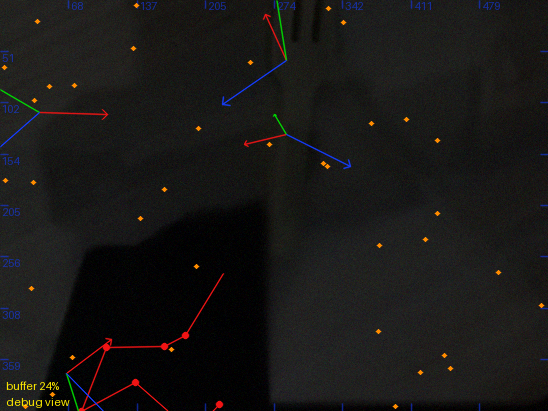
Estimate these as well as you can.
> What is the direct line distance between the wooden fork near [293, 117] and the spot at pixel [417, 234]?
Taking depth into account, the wooden fork near [293, 117] and the spot at pixel [417, 234] are 9.1 centimeters apart.
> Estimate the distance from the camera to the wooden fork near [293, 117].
Along the camera's viewing axis, the wooden fork near [293, 117] is 27.4 centimeters out.
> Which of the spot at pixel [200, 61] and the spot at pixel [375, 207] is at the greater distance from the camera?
Between the spot at pixel [200, 61] and the spot at pixel [375, 207], the greater distance from the camera belongs to the spot at pixel [375, 207].
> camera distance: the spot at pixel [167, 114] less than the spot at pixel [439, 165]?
Yes.
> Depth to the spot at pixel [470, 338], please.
The spot at pixel [470, 338] sits 35.8 centimeters from the camera.
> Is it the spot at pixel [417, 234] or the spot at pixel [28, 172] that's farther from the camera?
Of the spot at pixel [417, 234] and the spot at pixel [28, 172], the one farther from the camera is the spot at pixel [417, 234].
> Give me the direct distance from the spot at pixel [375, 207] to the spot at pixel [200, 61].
The distance from the spot at pixel [375, 207] to the spot at pixel [200, 61] is 10.8 centimeters.
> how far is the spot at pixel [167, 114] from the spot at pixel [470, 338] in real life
The spot at pixel [167, 114] lies at a distance from the spot at pixel [470, 338] of about 20.7 centimeters.
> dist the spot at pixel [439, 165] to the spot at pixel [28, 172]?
Measured in 3D, the distance from the spot at pixel [439, 165] to the spot at pixel [28, 172] is 18.0 centimeters.
